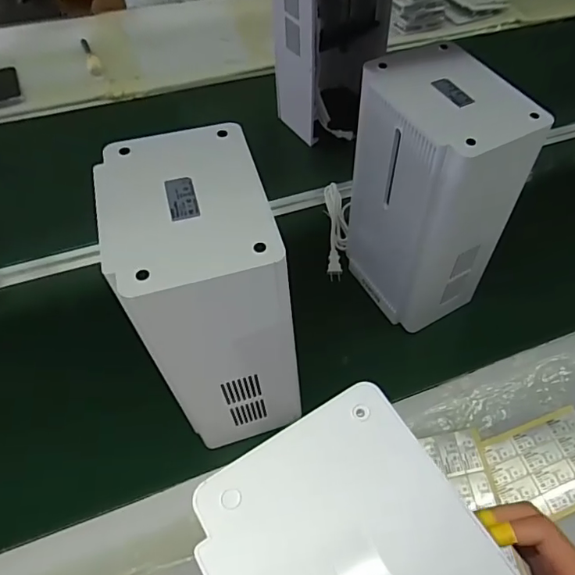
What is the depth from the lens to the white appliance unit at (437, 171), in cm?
69.4
